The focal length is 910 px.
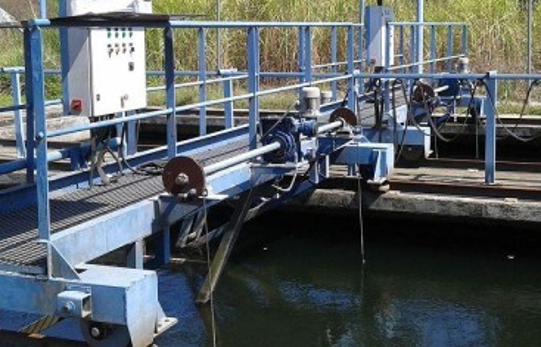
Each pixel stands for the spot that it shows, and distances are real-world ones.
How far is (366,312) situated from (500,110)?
262 inches

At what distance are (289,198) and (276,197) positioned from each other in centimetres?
60

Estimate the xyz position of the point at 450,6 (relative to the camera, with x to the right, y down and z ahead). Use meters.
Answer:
(3.52, -3.25, 17.50)

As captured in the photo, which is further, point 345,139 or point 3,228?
point 345,139

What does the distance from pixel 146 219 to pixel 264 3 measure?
13.1 meters

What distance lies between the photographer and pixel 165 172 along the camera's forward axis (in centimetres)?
620

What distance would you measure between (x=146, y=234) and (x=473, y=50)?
39.8 feet

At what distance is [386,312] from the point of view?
791cm

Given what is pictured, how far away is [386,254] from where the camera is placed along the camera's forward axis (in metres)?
9.49

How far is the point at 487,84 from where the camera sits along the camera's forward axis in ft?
29.5

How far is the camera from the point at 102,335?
15.9 ft

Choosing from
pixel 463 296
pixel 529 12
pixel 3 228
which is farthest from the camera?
pixel 529 12

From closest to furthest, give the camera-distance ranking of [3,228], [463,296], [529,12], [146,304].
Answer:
[146,304] < [3,228] < [463,296] < [529,12]

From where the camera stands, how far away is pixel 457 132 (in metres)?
13.1

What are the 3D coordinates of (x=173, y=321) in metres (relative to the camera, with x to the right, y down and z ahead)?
(-0.54, 0.82, 5.14)

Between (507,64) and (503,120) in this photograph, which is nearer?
(503,120)

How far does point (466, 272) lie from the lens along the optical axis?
8.83m

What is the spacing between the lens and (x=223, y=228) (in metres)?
7.94

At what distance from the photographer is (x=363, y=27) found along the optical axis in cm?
1087

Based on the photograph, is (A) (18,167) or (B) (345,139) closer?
(A) (18,167)

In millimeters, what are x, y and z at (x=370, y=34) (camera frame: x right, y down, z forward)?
(1310, -1810, 11760)

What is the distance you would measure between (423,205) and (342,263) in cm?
103

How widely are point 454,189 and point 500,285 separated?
3.67ft
